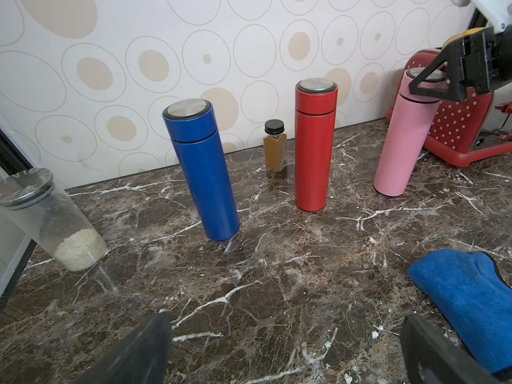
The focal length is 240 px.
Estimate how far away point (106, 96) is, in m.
0.506
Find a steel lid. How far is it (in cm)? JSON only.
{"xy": [316, 85], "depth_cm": 34.2}
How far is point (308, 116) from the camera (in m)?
0.350
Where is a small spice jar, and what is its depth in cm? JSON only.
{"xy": [274, 127], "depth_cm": 50.4}
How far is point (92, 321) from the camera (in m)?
0.338
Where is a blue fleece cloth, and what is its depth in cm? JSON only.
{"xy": [504, 325], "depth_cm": 27.1}
